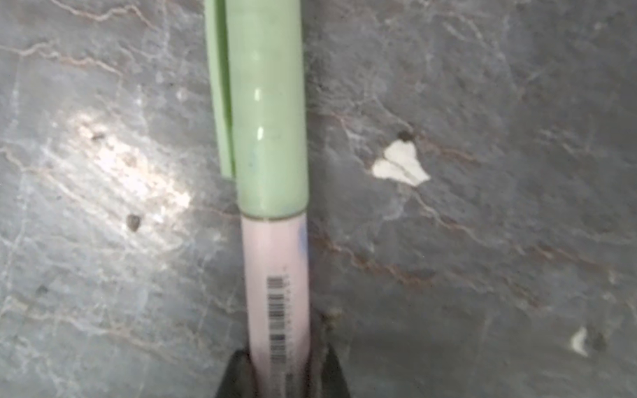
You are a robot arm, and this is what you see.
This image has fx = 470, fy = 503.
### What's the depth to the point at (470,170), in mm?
94

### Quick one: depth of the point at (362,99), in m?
0.090

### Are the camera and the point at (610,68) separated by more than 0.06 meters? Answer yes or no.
yes

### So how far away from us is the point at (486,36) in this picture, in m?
0.088

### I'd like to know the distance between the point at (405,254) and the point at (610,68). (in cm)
5.0

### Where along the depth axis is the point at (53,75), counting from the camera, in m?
0.087

